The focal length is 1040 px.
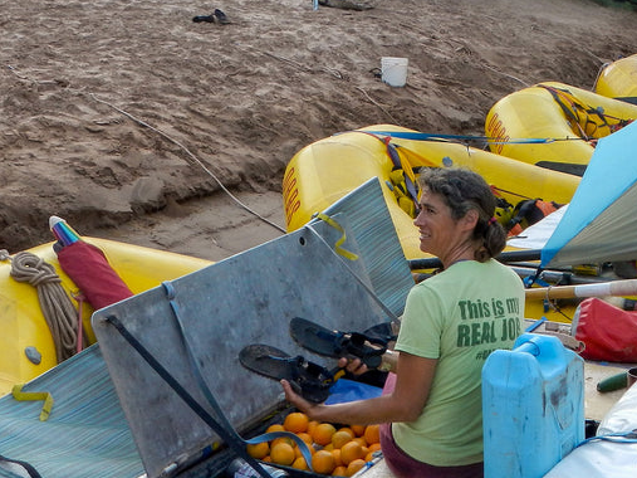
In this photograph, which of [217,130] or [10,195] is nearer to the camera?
[10,195]

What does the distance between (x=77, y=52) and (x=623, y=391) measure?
8422mm

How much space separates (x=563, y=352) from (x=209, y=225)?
607cm

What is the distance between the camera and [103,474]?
4.06 m

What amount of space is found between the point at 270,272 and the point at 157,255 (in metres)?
1.44

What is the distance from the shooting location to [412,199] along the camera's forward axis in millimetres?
7011

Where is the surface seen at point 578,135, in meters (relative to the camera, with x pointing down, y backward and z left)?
(-0.93, -9.15, -2.34)

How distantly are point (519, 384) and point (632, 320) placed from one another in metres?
1.85

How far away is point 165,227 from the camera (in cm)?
848

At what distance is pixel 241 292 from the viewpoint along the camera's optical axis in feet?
13.4

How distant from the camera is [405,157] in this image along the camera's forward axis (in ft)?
23.6

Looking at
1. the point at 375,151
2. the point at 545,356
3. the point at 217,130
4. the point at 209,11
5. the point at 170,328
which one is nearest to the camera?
the point at 545,356

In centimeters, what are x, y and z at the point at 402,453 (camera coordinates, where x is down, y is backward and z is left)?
(66, -320, -26)

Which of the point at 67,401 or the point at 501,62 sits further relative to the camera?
the point at 501,62

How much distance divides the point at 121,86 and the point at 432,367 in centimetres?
781

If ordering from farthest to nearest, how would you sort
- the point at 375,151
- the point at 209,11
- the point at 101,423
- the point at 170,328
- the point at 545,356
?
1. the point at 209,11
2. the point at 375,151
3. the point at 101,423
4. the point at 170,328
5. the point at 545,356

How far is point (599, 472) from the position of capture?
269cm

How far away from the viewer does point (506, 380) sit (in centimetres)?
262

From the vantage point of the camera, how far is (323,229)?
4.56 meters

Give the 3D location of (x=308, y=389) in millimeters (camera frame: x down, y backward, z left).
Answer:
(498, -3466, 31)

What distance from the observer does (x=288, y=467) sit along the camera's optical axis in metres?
3.93

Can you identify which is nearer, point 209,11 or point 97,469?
point 97,469

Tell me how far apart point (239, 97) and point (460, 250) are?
25.1 feet
